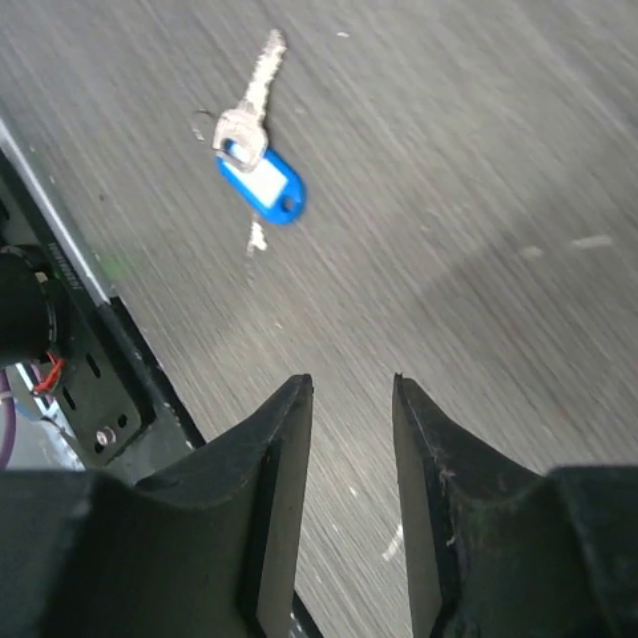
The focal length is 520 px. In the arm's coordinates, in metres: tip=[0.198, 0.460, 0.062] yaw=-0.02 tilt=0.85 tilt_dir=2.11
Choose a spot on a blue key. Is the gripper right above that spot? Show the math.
Blue key: at (257, 172)
Going straight down, the gripper lands at: (419, 354)
Gap right in the image ~ -0.068 m
Gap up in the image ~ 0.067 m
Image right, in the arm's axes = (cos(yaw), sin(yaw)) = (cos(-0.02), sin(-0.02)) = (1.000, -0.020)
Image up, in the arm's axes = (-sin(yaw), cos(yaw)) = (0.020, 1.000)
Move = gap right * image right + gap up * image up = -0.068 * (1.000, -0.020) + 0.067 * (0.020, 1.000) = (-0.067, 0.068) m
Goal = tip + move = (0.198, 0.460) + (-0.067, 0.068) = (0.131, 0.528) m
Length of the move = sqrt((-0.067)**2 + 0.068**2) = 0.095 m
Lined up (within 0.02 m)? 0.095 >= 0.02, so no
